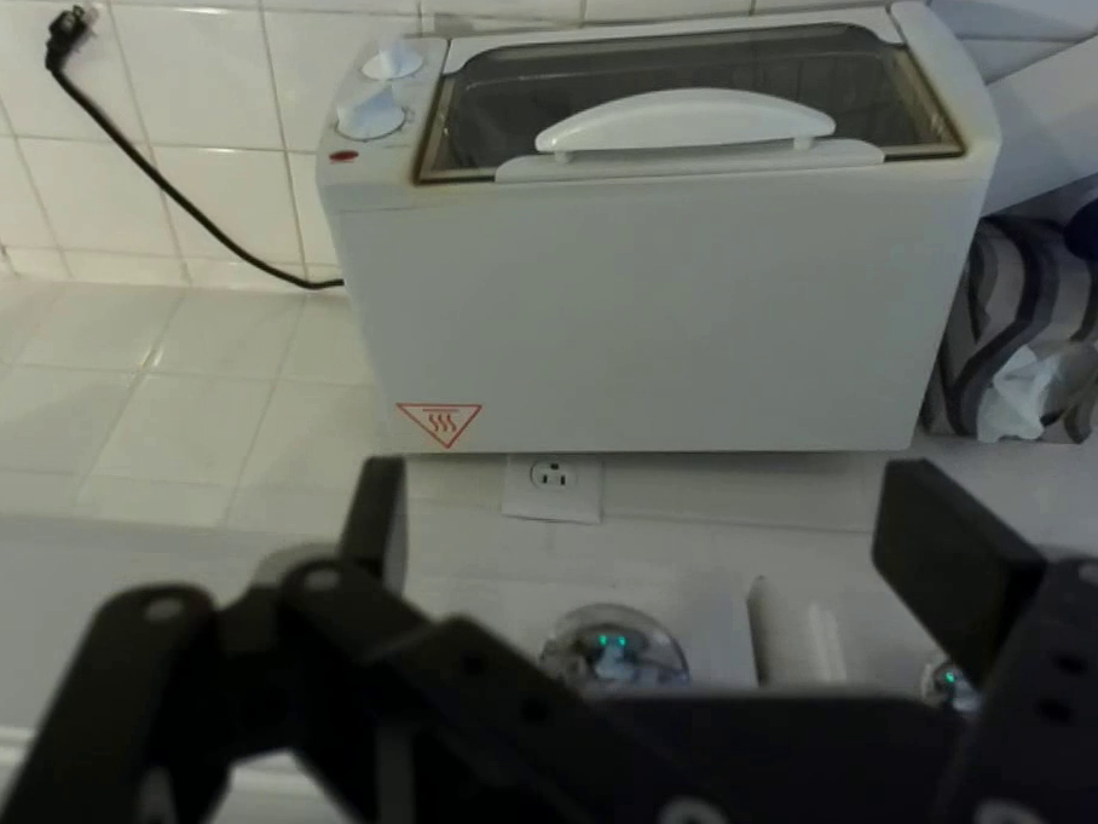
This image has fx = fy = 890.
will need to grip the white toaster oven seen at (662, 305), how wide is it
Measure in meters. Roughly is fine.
Around 0.35 m.

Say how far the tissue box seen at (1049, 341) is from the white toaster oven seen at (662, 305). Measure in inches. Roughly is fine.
Around 12 in.

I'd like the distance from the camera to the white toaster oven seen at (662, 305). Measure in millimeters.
Around 522 mm.

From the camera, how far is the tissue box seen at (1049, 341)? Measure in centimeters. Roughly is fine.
Around 61 cm.

